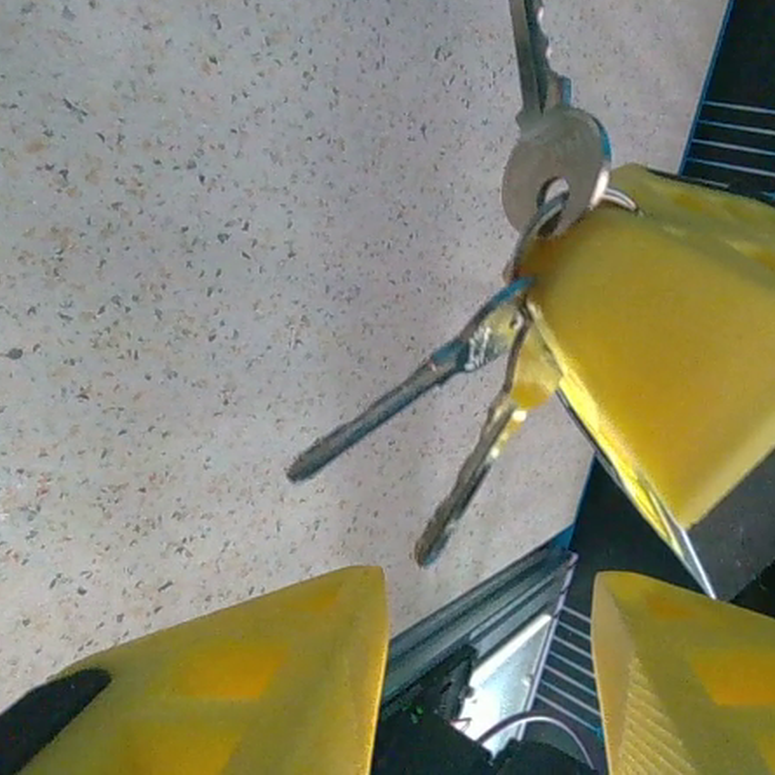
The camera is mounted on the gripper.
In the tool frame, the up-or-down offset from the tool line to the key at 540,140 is 2.3 inches up.
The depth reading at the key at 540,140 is 3.3 inches.
